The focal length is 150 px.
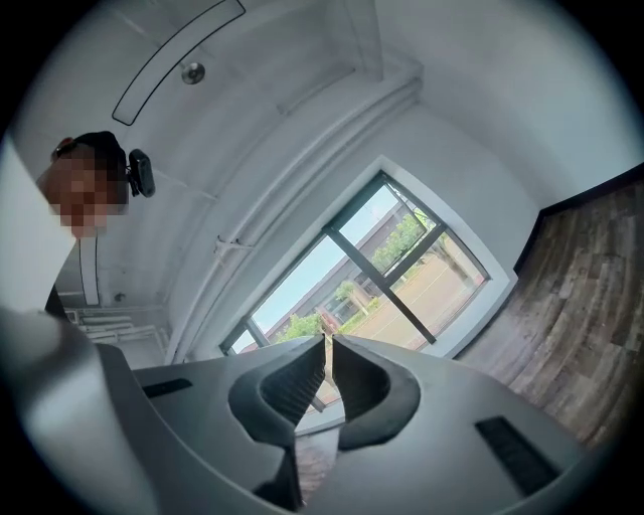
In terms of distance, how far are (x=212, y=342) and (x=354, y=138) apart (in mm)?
3122

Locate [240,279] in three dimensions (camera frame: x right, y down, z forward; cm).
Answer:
(-98.2, 22.2, 165.1)

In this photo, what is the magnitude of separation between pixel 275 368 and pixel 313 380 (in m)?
0.04

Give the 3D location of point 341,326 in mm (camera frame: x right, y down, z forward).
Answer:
(201, 777, 1694)

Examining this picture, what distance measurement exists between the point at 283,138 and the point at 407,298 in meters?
2.30

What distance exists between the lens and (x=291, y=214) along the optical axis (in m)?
1.49

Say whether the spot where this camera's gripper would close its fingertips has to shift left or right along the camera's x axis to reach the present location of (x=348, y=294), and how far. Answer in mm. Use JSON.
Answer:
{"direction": "right", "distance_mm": 279}

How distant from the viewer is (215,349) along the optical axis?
80.12 inches

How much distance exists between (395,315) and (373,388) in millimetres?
1713

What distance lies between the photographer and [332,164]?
1306 mm

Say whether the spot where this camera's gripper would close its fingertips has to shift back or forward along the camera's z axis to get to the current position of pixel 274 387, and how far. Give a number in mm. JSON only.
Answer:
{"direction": "back", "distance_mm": 48}

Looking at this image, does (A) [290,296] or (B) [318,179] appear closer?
(B) [318,179]

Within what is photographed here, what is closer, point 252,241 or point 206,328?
point 252,241

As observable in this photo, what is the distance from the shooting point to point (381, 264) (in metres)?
1.62

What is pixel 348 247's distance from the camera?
1578mm

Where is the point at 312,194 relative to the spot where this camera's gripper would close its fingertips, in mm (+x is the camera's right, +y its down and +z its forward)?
(-113, -709, 1336)

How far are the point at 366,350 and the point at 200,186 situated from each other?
243.4 cm

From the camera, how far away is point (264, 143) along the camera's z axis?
5.072ft

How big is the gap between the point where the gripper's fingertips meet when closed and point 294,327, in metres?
1.98

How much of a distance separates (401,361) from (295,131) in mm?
2100

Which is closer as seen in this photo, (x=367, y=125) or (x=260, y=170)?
(x=367, y=125)

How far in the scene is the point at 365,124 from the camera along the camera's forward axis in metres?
1.08

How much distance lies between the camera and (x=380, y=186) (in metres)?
1.54

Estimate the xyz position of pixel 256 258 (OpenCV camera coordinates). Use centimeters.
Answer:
(-75.7, -2.5, 159.7)

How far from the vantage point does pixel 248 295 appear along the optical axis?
1605mm
